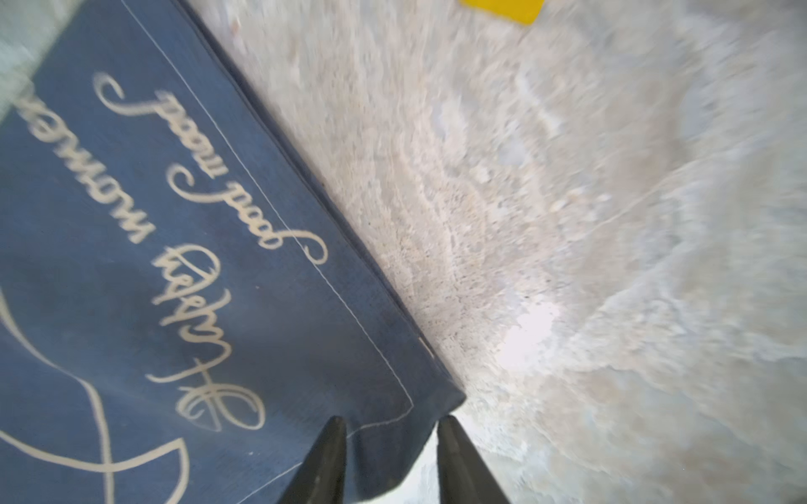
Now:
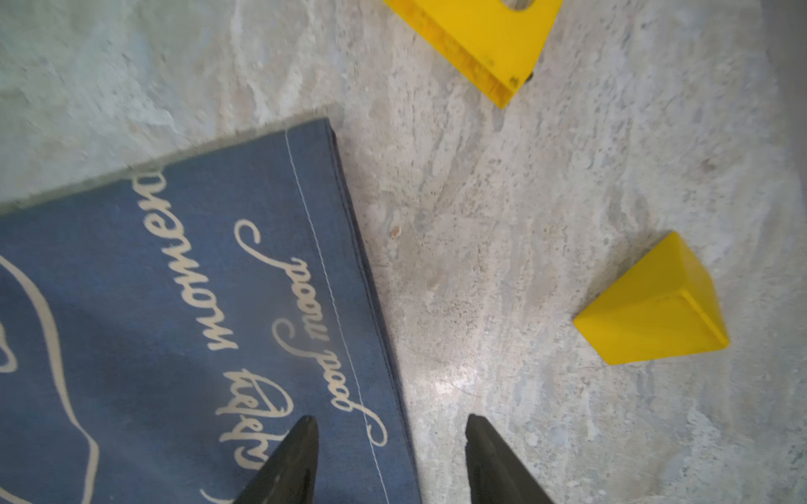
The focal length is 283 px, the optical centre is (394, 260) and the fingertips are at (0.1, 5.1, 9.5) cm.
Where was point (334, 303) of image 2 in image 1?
[217, 127]
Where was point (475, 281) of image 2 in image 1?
[333, 27]
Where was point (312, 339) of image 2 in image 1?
[212, 178]
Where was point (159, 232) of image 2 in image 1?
[48, 137]
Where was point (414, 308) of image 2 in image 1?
[287, 96]
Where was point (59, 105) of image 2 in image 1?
out of view
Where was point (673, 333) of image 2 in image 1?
out of view
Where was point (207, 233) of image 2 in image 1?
[82, 113]
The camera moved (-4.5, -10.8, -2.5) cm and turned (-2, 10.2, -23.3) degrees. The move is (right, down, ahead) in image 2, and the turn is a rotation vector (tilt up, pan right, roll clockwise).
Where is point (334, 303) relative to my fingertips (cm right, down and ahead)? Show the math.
Match in image 1: (217, 127)
Lens distortion: small
Corrected for the turn = (217, 127) rotated by (2, -10.2, 23.3) degrees = (218, 18)
Disparity in y = 18 - 303 = -285 px
Pixels from centre = 18 - 260 = -242 px
Depth = (focal length * move down - pixels from centre * move ahead) / disparity = (283 * (-10.8) - (-242) * (-2.5)) / (-285) = (-3056.4 - 605) / (-285) = -3661.4 / (-285) = 12.8 cm
Right of the camera = (x - centre x) * depth / focal length = (334 - 394) * 12.8 / 283 = -2.7 cm
Down from the camera = (y - centre y) * depth / focal length = (303 - 260) * 12.8 / 283 = 1.9 cm
From the fingertips = (right, down, depth) - fingertips = (-2.7, 1.9, 12.8) - (0.1, 5.1, 9.5) = (-2.8, -3.2, 3.3) cm
Between the fingers? no
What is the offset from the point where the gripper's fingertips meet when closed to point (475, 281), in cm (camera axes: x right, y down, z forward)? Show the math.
Match in image 1: (333, 27)
Lens distortion: small
Corrected for the turn = (333, 27) rotated by (2, -10.2, 23.3) degrees = (384, -12)
Disparity in y = -12 - 281 = -293 px
Pixels from centre = -12 - 260 = -272 px
Depth = (focal length * move down - pixels from centre * move ahead) / disparity = (283 * (-10.8) - (-272) * (-2.5)) / (-293) = (-3056.4 - 680) / (-293) = -3736.4 / (-293) = 12.8 cm
Right of the camera = (x - centre x) * depth / focal length = (475 - 394) * 12.8 / 283 = 3.7 cm
Down from the camera = (y - centre y) * depth / focal length = (281 - 260) * 12.8 / 283 = 0.9 cm
From the fingertips = (right, down, depth) - fingertips = (3.7, 0.9, 12.8) - (0.1, 5.1, 9.5) = (3.6, -4.2, 3.3) cm
Between the fingers? no
